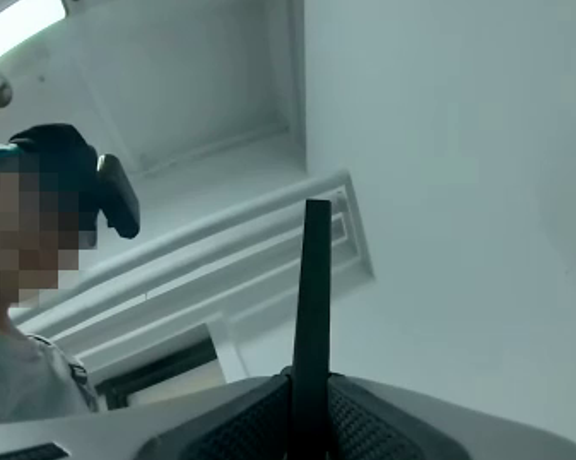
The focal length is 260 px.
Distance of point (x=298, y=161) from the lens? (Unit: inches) Point (x=298, y=161) sits about 79.2 in away.
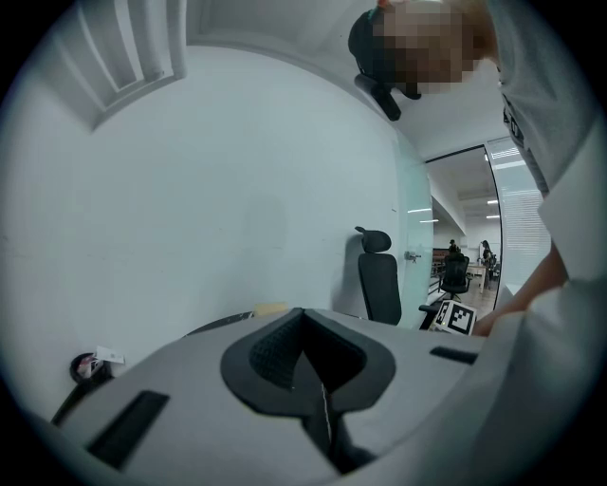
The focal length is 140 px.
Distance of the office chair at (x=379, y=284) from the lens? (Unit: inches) The office chair at (x=379, y=284) sits about 30.6 in away.
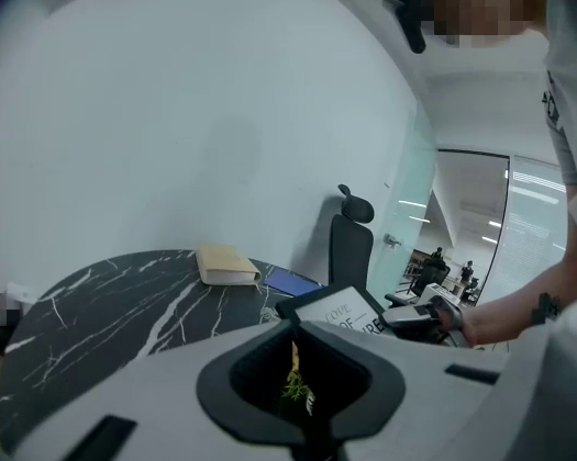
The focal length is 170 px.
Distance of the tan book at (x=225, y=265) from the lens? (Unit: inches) The tan book at (x=225, y=265) sits about 16.8 in away.
